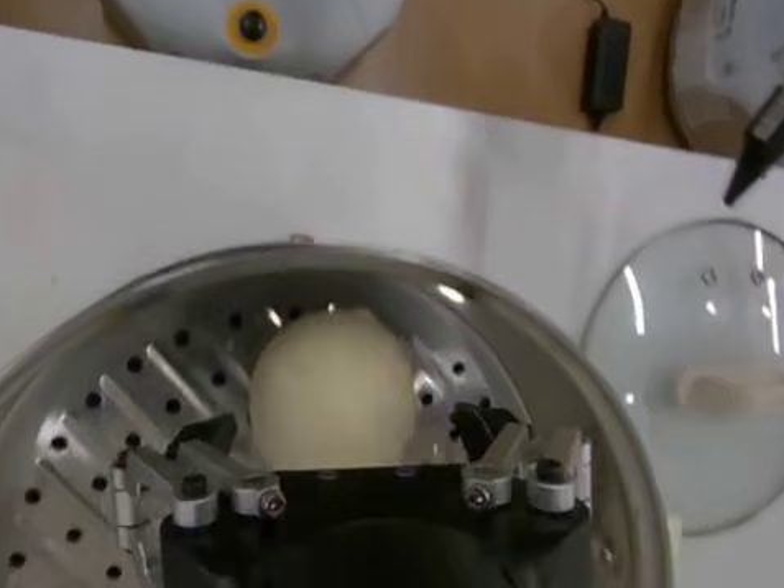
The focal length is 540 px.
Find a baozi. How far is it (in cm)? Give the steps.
Location: (331, 378)
Endpoints: (251, 392), (413, 385)
Apparent size = √((413 - 251)² + (392 - 385)²) = 162 px
Physical size ≈ 6.8 cm
Depth = focal length × physical size / apparent size = 540 × 6.8 / 162 = 22.7 cm
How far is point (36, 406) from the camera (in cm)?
21.6
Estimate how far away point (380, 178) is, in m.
0.41
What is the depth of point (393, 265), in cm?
18.5
